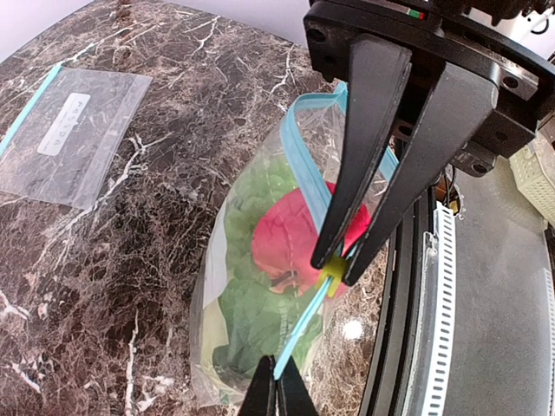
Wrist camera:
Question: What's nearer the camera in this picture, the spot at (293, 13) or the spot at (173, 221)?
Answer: spot at (173, 221)

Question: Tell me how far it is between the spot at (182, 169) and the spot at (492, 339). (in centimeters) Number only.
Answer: 50.2

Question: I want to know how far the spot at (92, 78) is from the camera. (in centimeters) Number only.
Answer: 36.4

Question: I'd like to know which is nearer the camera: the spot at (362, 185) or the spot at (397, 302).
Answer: spot at (362, 185)

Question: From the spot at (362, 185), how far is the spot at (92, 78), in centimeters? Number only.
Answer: 44.7

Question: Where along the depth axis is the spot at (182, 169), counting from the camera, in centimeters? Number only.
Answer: 33.2

